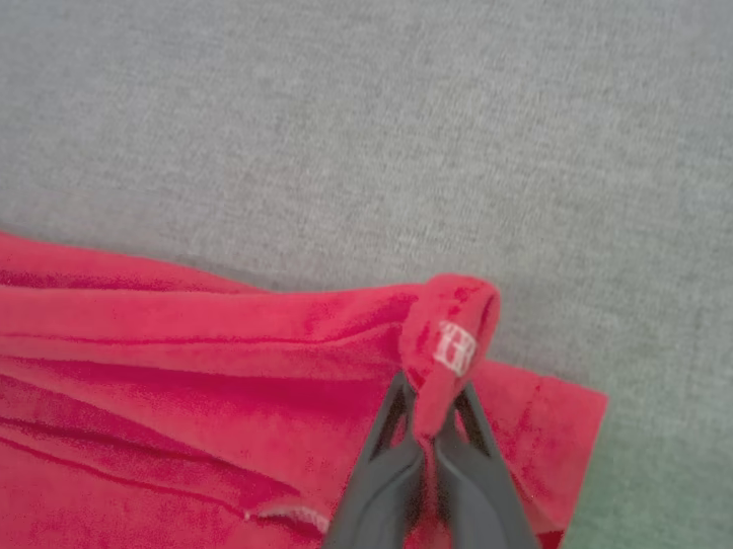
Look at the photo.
1. From this vantage point, how far off is the surface at [134, 175] (m)? No need to be exact. Number only.
0.20
2. Distance of the surface at [67, 218] from the lens (m)? No need to be exact. Number only.
0.20
3. Estimate the distance that separates the surface at [542, 23] and the surface at [285, 9]. (in m) No need to be exact. Number only.
0.11
